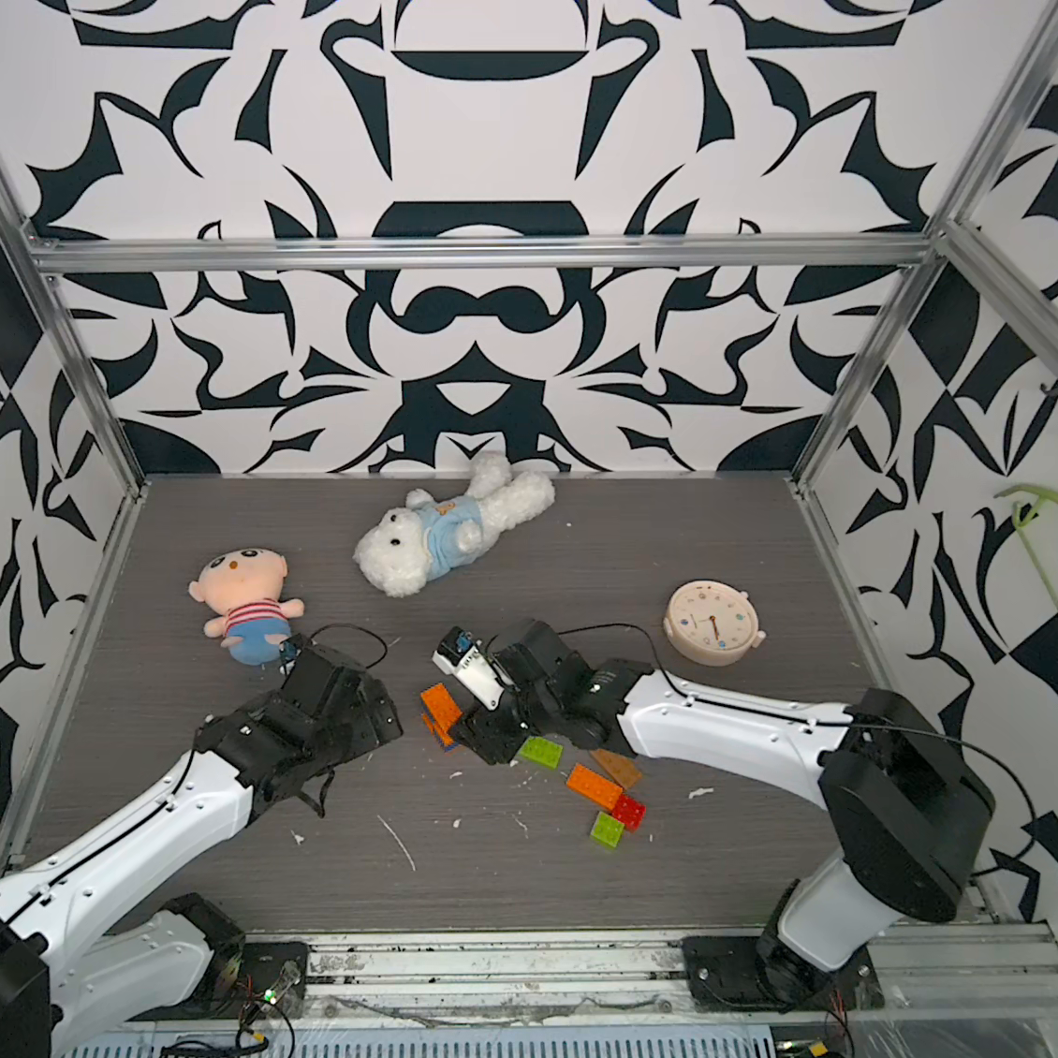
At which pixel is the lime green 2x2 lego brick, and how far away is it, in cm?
(608, 830), 83.8 cm
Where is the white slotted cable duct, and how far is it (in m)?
(580, 1047), 0.716 m
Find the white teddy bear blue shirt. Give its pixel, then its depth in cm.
(407, 546), 102.6 cm
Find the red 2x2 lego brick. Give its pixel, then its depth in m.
(631, 813), 0.851 m
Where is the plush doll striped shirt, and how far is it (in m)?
(246, 585), 0.982 m
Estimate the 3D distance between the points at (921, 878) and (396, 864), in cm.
55.2
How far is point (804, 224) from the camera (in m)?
0.946
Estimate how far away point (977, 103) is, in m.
0.842
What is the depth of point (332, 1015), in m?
0.733
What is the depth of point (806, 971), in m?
0.653
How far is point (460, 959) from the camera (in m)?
0.775
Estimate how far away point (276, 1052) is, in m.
0.715
